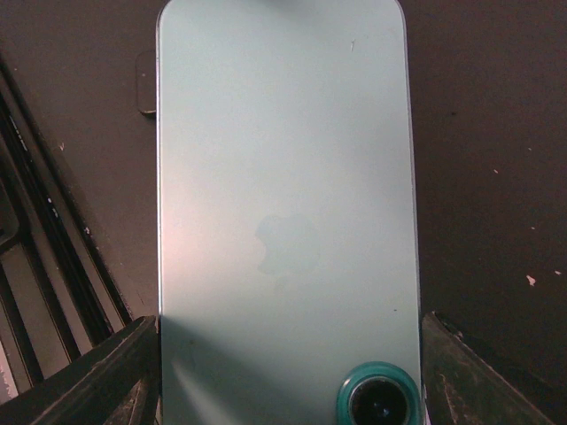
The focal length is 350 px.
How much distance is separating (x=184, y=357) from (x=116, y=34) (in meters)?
0.369

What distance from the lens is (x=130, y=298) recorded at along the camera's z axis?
9.95 inches

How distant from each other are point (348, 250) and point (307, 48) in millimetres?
56

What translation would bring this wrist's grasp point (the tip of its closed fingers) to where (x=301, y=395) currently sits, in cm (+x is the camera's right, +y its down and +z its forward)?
(0.3, 1.3, -0.8)

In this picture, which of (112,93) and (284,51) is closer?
(284,51)

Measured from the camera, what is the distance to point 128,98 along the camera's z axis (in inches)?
12.51

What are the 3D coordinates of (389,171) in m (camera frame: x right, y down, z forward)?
(0.029, -0.011, 0.092)

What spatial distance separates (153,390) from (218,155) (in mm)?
62

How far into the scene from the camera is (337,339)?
89 millimetres

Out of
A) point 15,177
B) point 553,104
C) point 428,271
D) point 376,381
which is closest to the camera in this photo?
point 376,381

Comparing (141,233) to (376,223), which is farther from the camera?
(141,233)

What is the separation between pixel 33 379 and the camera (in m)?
0.237

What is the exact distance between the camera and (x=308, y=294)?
0.296 ft

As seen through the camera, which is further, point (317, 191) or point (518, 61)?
point (518, 61)

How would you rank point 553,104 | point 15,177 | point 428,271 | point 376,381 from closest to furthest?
point 376,381, point 428,271, point 553,104, point 15,177

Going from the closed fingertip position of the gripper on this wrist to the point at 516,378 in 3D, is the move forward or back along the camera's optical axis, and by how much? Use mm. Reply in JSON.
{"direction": "back", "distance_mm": 36}

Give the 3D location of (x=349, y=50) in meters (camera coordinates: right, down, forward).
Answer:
(0.019, -0.044, 0.094)

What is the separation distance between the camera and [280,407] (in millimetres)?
88

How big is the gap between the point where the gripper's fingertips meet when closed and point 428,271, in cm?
17.0

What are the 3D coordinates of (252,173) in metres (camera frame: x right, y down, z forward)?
(-0.007, -0.011, 0.093)

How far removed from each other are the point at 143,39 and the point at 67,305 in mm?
257

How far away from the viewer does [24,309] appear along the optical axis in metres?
0.256

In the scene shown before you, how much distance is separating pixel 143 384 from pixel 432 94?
11.40 inches

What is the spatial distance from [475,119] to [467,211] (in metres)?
0.078

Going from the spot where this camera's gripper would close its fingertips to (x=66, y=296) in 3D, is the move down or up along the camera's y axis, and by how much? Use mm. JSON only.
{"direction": "down", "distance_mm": 29}

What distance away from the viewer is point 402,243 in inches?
3.57

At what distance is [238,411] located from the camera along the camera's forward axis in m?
0.087
